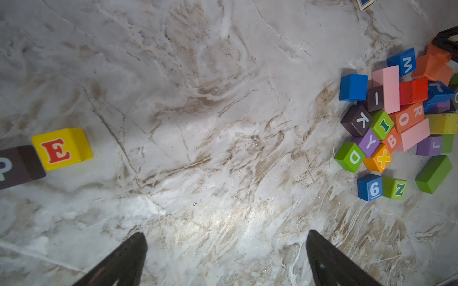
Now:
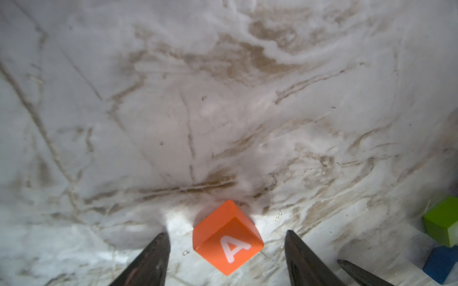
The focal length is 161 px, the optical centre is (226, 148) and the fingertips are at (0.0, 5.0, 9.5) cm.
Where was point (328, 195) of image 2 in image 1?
[264, 156]
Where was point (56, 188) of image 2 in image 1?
[130, 177]
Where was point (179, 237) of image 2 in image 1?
[189, 195]
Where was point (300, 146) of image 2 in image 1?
[238, 133]
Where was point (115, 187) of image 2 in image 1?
[155, 172]
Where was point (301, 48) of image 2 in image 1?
[222, 92]
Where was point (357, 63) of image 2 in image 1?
[251, 90]
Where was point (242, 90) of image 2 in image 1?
[202, 115]
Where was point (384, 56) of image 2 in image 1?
[263, 84]
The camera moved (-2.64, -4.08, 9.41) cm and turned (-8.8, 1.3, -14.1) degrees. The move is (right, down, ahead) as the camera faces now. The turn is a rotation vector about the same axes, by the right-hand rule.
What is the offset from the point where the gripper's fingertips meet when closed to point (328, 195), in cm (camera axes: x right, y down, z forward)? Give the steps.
Match in image 1: (264, 156)
Lens distortion: small
Corrected for the turn = (264, 156) rotated by (8.8, -1.3, 14.1) degrees = (260, 140)
Disparity in x = 260 - 328 = -68 px
Pixels from centre = 260 - 226 = 34 px
Depth = (focal length * move right - pixels from centre * move ahead) / disparity = (161 * (-2.64) - 34 * 9.41) / (-68) = (-425.04 - 319.94) / (-68) = -744.98 / (-68) = 11.0 cm
Right of the camera ~ 6.9 cm
Down from the camera ~ 3.0 cm
From the fingertips = (right, down, depth) - fingertips = (6.9, 3.0, 11.0) - (0.0, 5.0, 9.5) = (6.9, -2.0, 1.5) cm
Would the fingertips close on that exact spot? no
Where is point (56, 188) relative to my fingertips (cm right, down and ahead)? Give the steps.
Match in image 1: (130, 177)
Lens distortion: small
Corrected for the turn = (130, 177) rotated by (8.8, -1.3, 14.1) degrees = (124, 128)
Disparity in x = 124 - 56 = 68 px
Pixels from centre = 124 - 226 = -102 px
Depth = (focal length * move right - pixels from centre * move ahead) / disparity = (161 * (-2.64) - (-102) * 9.41) / 68 = (-425.04 - (-959.82)) / 68 = 534.78 / 68 = 7.9 cm
Right of the camera ~ -8.3 cm
Down from the camera ~ 1.8 cm
From the fingertips = (right, down, depth) - fingertips = (-8.3, 1.8, 7.9) - (0.0, 5.0, 9.5) = (-8.3, -3.2, -1.6) cm
Would the fingertips close on that exact spot? no
